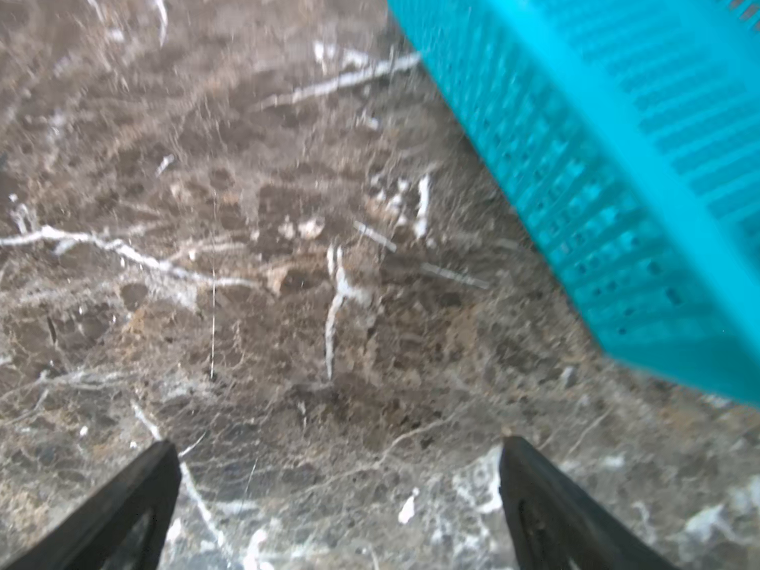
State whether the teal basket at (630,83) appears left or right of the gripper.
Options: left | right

right

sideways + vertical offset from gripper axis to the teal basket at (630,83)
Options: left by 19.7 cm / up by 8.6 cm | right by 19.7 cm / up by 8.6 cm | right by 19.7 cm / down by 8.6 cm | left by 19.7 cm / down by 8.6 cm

right by 19.7 cm / up by 8.6 cm

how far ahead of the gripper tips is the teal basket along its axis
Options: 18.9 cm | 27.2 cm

18.9 cm

